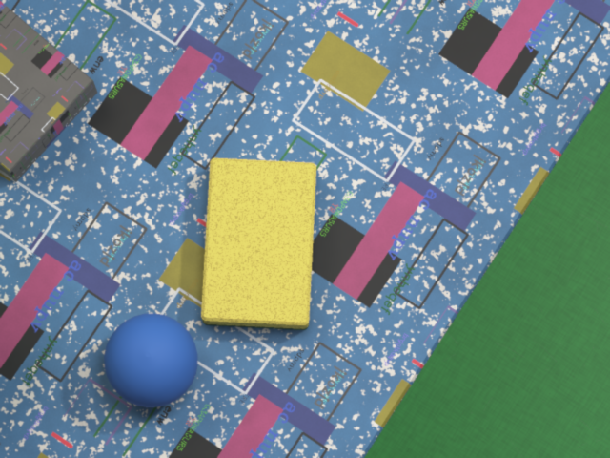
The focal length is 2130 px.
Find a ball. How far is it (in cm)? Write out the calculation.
Position in the image: (151, 360)
Edges: (118, 393), (183, 327)
Apparent size = sqrt((183 - 118)**2 + (393 - 327)**2) = 93 px
True size ~ 6.1 cm
Distance = focal length * true size / apparent size = 2130 * 6.1 / 93 = 139.7 cm
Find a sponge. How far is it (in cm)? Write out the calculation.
Position in the image: (258, 244)
Edges: (254, 327), (262, 161)
Apparent size = sqrt((262 - 254)**2 + (327 - 161)**2) = 166 px
True size ~ 11.5 cm
Distance = focal length * true size / apparent size = 2130 * 11.5 / 166 = 147.6 cm
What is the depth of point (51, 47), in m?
1.466
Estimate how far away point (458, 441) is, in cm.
221.4
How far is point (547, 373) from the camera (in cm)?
222.7
